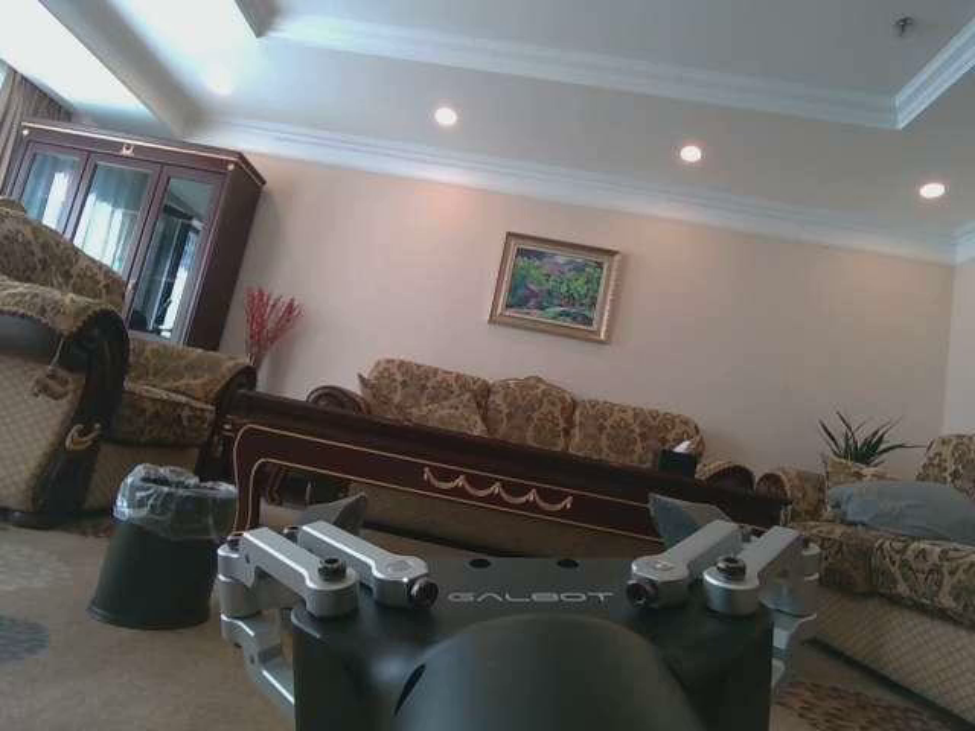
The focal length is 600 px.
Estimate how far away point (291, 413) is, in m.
1.868
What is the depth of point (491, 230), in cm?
416.7
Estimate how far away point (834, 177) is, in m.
3.632
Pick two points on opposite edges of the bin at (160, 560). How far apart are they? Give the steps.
Real span ≈ 36.1 cm
Edge pixels: (143, 628), (184, 469)
Span in the image = √((184 - 143)² + (628 - 469)²) = 164 px
